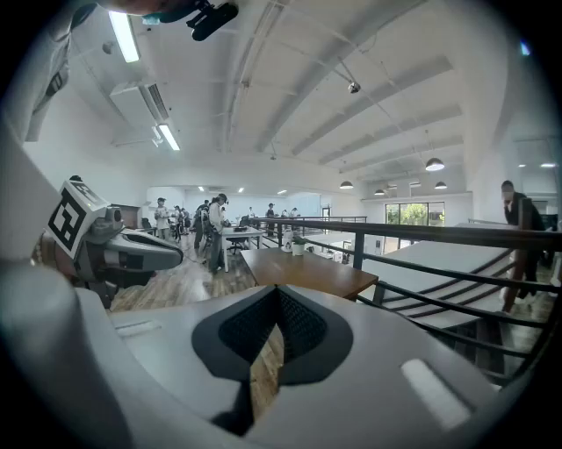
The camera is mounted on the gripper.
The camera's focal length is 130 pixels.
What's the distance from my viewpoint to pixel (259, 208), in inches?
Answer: approximately 195.9 inches
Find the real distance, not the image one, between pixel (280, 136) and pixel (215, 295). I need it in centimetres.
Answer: approximately 430.6 centimetres
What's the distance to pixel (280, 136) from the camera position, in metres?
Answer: approximately 3.720 metres
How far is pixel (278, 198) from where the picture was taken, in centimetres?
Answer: approximately 518.6 centimetres
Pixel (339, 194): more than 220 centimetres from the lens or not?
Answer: yes
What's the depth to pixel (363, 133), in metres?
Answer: approximately 3.156 metres
